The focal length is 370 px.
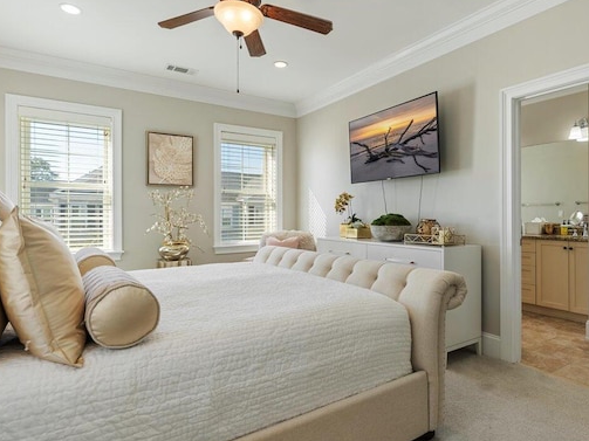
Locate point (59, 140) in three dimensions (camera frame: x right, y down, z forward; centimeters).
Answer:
(-248, -85, 405)

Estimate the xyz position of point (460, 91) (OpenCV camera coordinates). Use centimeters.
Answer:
(145, -112, 307)

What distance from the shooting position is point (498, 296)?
2783mm

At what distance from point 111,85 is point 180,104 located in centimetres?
75

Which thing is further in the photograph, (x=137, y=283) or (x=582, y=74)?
(x=582, y=74)

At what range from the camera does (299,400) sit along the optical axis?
4.40ft

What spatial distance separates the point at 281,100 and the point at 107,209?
2675 mm

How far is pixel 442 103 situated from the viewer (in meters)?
3.24

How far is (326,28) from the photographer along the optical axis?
93.3 inches

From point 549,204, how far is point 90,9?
5.23 metres

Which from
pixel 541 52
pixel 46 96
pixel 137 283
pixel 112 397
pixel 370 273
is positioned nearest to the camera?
pixel 112 397

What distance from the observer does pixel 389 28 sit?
3102 millimetres

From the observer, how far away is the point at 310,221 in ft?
17.0

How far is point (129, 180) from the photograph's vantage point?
4.33 meters

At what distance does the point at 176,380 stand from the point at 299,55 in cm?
338

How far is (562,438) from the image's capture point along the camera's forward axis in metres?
1.75

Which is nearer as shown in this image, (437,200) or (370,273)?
(370,273)

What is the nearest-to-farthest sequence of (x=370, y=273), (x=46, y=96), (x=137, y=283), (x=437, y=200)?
1. (x=137, y=283)
2. (x=370, y=273)
3. (x=437, y=200)
4. (x=46, y=96)

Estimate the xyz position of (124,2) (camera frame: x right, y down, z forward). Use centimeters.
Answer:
(-127, -165, 284)

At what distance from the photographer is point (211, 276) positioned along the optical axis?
2273mm

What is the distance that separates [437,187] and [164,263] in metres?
3.03

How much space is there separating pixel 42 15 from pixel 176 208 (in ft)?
7.23

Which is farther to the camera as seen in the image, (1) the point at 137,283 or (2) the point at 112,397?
(1) the point at 137,283
